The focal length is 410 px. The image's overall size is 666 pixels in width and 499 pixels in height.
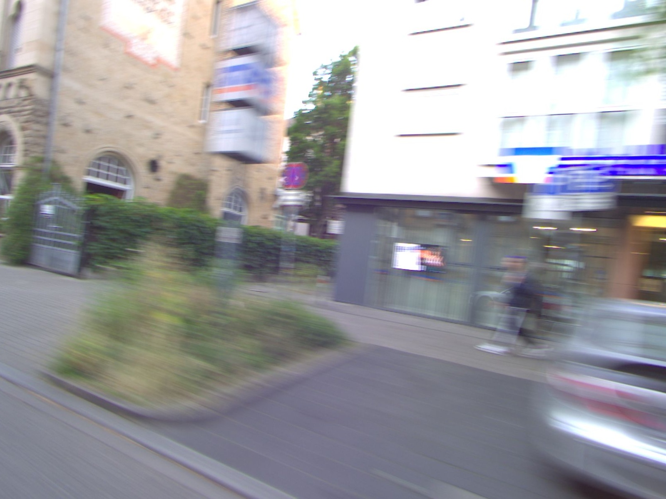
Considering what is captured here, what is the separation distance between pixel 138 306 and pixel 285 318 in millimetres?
2246

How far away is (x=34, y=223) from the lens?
11268mm

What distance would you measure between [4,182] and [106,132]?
12.0 ft

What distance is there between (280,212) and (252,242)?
6.84 metres

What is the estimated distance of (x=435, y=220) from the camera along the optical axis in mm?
11364

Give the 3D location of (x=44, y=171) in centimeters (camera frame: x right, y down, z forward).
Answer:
(-839, -217, 1174)

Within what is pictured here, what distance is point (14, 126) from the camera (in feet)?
38.9

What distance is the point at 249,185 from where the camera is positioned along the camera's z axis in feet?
63.1

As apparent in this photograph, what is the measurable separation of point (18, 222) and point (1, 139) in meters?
3.61

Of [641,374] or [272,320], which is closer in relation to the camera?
[641,374]

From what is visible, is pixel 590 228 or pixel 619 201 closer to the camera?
pixel 619 201

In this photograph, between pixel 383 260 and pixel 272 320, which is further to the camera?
pixel 383 260

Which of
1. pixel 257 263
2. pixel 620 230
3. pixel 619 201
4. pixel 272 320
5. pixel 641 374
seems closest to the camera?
pixel 641 374

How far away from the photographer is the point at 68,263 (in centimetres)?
1025

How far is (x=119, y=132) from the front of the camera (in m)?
13.8

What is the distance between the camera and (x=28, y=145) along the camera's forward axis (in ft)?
37.6

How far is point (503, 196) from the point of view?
33.9 feet

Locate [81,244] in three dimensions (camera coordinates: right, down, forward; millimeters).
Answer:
(-6343, -114, 10165)

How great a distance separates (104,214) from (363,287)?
7.08 meters

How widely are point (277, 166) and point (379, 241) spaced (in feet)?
30.1

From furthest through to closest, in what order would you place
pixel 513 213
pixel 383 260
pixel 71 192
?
pixel 383 260
pixel 71 192
pixel 513 213

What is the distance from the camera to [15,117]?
1190 cm

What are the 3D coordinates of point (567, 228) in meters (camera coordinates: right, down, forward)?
(6.45, -0.55, 11.54)
